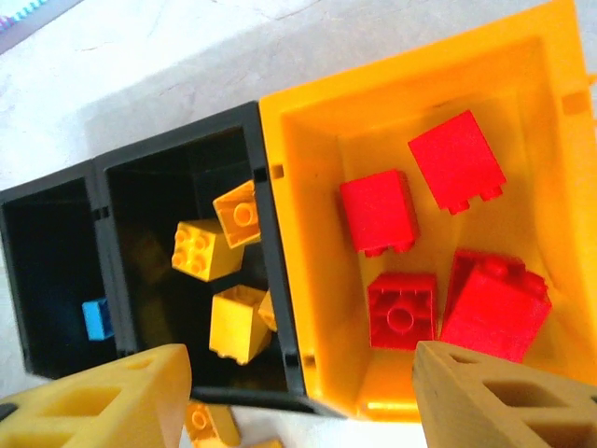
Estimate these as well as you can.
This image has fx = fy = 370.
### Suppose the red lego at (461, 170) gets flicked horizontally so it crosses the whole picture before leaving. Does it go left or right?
left

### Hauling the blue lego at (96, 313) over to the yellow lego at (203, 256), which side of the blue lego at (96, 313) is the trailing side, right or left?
left

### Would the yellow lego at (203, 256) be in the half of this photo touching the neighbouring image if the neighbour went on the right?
no

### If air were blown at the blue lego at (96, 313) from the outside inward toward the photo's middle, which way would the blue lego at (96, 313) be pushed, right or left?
right

